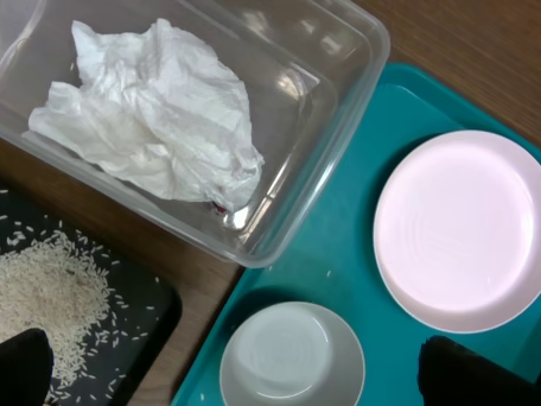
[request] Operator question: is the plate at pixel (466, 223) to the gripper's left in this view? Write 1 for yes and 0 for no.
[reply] 0
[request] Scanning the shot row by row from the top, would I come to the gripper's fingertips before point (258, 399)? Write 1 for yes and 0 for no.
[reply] 1
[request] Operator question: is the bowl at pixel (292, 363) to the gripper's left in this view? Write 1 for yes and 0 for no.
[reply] 0
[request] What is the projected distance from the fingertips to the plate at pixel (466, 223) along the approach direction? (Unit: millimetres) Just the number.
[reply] 262
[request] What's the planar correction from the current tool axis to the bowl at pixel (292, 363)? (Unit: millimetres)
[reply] right by 52 / down by 209
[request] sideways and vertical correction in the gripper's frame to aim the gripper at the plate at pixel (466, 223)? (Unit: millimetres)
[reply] right by 224 / down by 100
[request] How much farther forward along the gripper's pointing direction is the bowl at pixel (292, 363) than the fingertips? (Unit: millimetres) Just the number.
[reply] 189
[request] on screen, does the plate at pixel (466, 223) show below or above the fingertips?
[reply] above
